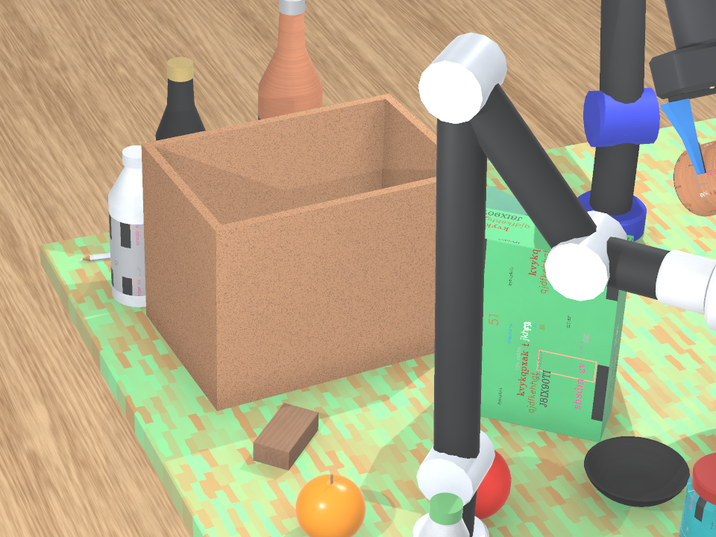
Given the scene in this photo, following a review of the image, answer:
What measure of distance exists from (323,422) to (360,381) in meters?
0.085

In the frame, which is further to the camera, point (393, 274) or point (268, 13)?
point (268, 13)

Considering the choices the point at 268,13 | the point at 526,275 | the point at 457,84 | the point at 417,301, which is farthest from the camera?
the point at 268,13

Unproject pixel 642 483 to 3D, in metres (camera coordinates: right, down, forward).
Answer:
(0.287, 0.217, 1.939)

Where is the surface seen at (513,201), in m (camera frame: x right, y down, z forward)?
(0.194, -0.083, 2.405)

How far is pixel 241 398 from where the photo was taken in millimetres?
2032

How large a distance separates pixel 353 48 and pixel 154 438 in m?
3.020

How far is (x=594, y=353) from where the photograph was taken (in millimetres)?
1947

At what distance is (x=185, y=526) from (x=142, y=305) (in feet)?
3.832

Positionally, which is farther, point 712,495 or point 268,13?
point 268,13

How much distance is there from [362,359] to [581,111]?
266.1cm

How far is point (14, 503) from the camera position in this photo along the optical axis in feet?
10.895

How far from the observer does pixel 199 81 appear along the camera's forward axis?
15.465 feet

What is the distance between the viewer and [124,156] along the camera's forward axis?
2110mm

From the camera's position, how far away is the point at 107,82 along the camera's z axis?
469.3cm

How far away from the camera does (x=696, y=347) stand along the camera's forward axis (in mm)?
2156

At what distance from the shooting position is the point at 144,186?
2.081m
